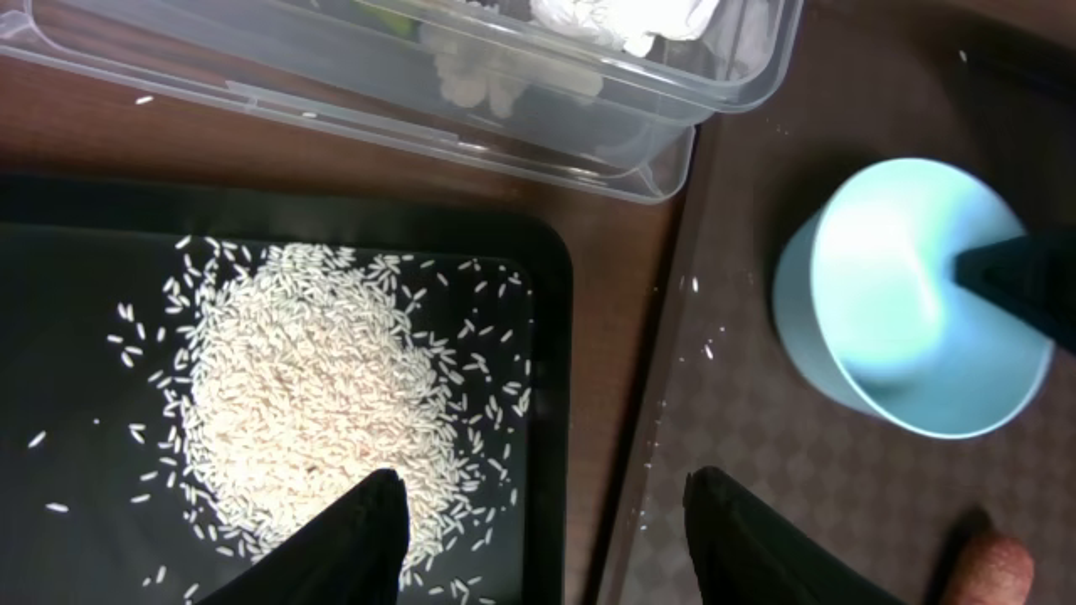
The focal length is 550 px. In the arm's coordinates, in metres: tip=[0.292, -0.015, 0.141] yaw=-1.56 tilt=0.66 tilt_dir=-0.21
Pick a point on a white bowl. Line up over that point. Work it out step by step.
White bowl: at (901, 345)
Where the gripper would land: (481, 441)
Offset right in the image ≈ 0.208 m
Offset up in the image ≈ 0.046 m
Image right, in the arm's axes = (cos(yaw), sin(yaw)) = (cos(-1.56), sin(-1.56)) = (0.011, -1.000)
Image up, in the arm's axes = (-sin(yaw), cos(yaw)) = (1.000, 0.011)
Move = offset right × image right + offset up × image up = 0.208 × (0.011, -1.000) + 0.046 × (1.000, 0.011) = (0.048, -0.207) m
Target = tip + move = (0.292, -0.015) + (0.048, -0.207) = (0.340, -0.222) m
Distance to move = √(0.048² + (-0.207)²) = 0.212 m
Lined up already (within 0.02 m)? 0.212 ≥ 0.02, so no
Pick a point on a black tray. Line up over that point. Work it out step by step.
Black tray: at (88, 232)
Where the gripper would land: (481, 441)
Offset right in the image ≈ -0.168 m
Offset up in the image ≈ 0.085 m
Image right, in the arm's axes = (cos(yaw), sin(yaw)) = (cos(-1.56), sin(-1.56)) = (0.011, -1.000)
Image up, in the arm's axes = (-sin(yaw), cos(yaw)) = (1.000, 0.011)
Move = offset right × image right + offset up × image up = -0.168 × (0.011, -1.000) + 0.085 × (1.000, 0.011) = (0.083, 0.169) m
Target = tip + move = (0.292, -0.015) + (0.083, 0.169) = (0.375, 0.154) m
Distance to move = √(0.083² + 0.169²) = 0.188 m
Lined up already (within 0.02 m)? 0.188 ≥ 0.02, so no
